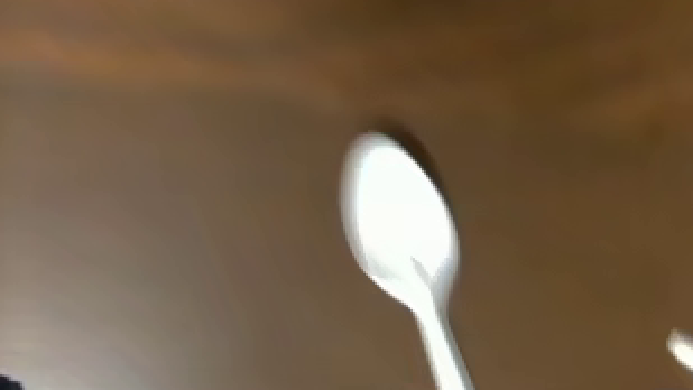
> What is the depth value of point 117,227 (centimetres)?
Roughly 27.3 centimetres from the viewpoint.
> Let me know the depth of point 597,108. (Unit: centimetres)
Looks like 29.8 centimetres.
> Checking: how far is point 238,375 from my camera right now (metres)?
About 0.282 metres.
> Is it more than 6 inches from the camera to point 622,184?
Yes
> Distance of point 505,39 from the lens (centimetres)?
It's about 29.1 centimetres away.
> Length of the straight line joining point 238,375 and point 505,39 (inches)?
6.7 inches
